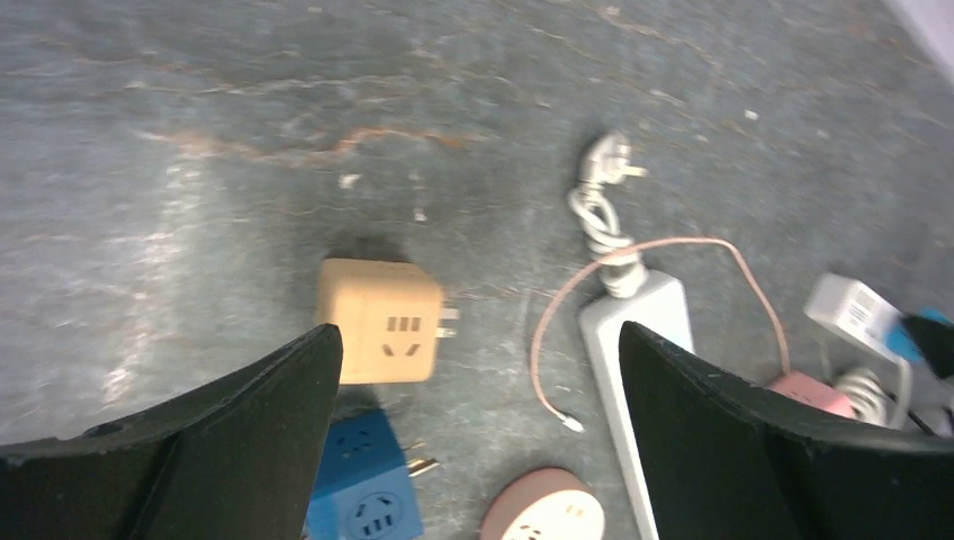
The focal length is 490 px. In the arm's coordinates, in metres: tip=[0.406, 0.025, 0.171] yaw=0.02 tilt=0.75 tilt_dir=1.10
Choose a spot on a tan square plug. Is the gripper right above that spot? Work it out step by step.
Tan square plug: pixel (379, 297)
Where the gripper would land: (372, 245)
Error right in the picture ≈ -0.009 m
Error up in the picture ≈ -0.016 m
Picture right, in the arm's axes = (cos(yaw), sin(yaw)) = (cos(0.02), sin(0.02)) = (1.000, 0.020)
Picture up, in the arm's axes = (-sin(yaw), cos(yaw)) = (-0.020, 1.000)
Move = error right × picture right + error up × picture up = -0.009 × (1.000, 0.020) + (-0.016) × (-0.020, 1.000) = (-0.009, -0.016) m
Target = tip + move = (0.406, 0.025) + (-0.009, -0.016) = (0.397, 0.009) m
Length of the move = √((-0.009)² + (-0.016)²) = 0.018 m
Lined up (within 0.02 m)? 0.018 < 0.02, so yes
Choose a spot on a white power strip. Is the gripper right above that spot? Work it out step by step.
White power strip: pixel (654, 308)
Where the gripper would land: (372, 245)
Error right in the picture ≈ 0.197 m
Error up in the picture ≈ -0.058 m
Picture right, in the arm's axes = (cos(yaw), sin(yaw)) = (cos(0.02), sin(0.02)) = (1.000, 0.020)
Picture up, in the arm's axes = (-sin(yaw), cos(yaw)) = (-0.020, 1.000)
Move = error right × picture right + error up × picture up = 0.197 × (1.000, 0.020) + (-0.058) × (-0.020, 1.000) = (0.198, -0.054) m
Target = tip + move = (0.406, 0.025) + (0.198, -0.054) = (0.604, -0.029) m
Length of the move = √(0.198² + (-0.054)²) = 0.205 m
Lined up (within 0.02 m)? 0.205 ≥ 0.02, so no
